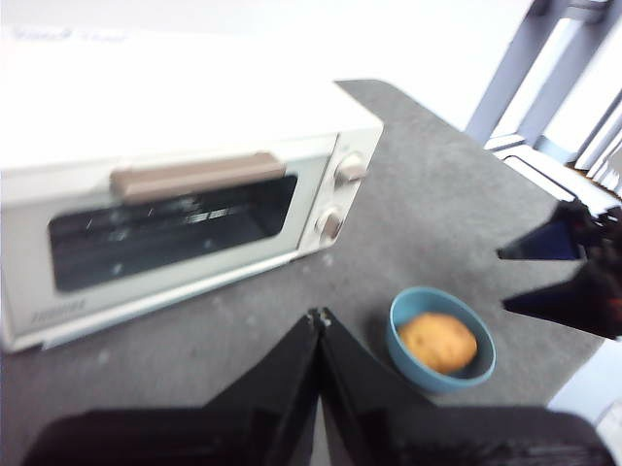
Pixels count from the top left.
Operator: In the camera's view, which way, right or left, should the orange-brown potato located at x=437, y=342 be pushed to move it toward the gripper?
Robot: Left
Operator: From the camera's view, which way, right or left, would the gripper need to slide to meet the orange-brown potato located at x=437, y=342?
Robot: Right
